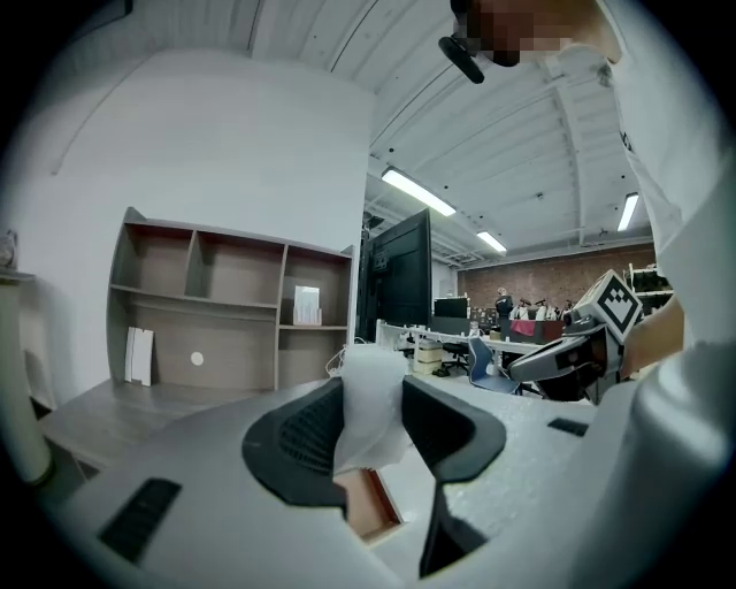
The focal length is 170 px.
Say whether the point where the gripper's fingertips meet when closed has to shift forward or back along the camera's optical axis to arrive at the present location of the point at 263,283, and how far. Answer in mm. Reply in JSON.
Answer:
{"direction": "forward", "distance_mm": 502}

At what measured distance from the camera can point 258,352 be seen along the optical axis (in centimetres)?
58.4

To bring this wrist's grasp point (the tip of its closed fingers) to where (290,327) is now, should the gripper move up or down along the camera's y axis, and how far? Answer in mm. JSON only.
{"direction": "down", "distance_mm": 60}

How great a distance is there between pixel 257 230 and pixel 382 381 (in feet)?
2.450

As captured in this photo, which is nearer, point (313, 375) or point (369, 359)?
point (369, 359)

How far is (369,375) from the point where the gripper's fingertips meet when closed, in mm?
20

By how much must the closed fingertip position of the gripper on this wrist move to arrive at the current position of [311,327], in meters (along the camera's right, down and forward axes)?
(-0.211, 0.065, 0.469)

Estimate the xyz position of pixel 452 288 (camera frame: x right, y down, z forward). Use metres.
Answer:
(2.529, -0.150, 5.011)

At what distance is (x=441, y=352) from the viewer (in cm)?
299.6

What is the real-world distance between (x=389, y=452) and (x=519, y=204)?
3.661 m

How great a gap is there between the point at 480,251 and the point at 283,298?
510.6 cm

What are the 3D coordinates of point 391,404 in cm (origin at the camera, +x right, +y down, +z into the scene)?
(1.3, 6.6, 9.2)

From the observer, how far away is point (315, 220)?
0.732 m

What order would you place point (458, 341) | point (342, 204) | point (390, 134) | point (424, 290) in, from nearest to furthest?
point (342, 204), point (424, 290), point (390, 134), point (458, 341)

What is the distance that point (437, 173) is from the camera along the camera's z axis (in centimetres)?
200.7

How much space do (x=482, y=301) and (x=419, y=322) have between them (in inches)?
188.23

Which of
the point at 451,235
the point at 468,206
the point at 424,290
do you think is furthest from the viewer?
the point at 451,235

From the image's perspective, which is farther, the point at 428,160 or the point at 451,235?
the point at 451,235

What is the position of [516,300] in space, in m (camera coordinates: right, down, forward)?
(3.950, 0.208, 3.850)

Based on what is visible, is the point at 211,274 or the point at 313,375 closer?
the point at 211,274

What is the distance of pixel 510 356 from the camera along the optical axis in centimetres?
194.2

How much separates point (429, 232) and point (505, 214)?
2.940 meters

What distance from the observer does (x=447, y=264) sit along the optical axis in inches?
190.20

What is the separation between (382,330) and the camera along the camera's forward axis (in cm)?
387.1

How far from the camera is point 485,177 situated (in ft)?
6.197

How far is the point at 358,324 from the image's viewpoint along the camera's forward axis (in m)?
1.289

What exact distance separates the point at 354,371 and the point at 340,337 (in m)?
0.619
